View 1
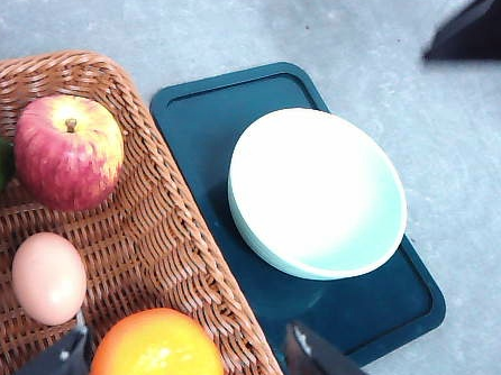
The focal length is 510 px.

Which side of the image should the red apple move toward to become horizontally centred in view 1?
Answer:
right
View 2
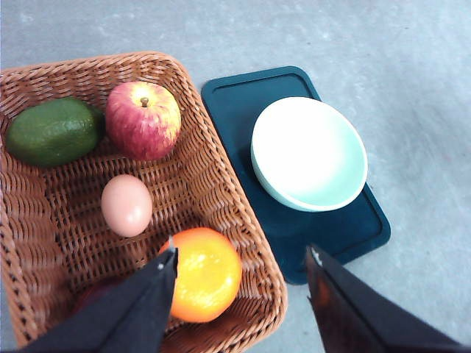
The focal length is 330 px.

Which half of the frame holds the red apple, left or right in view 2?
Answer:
left
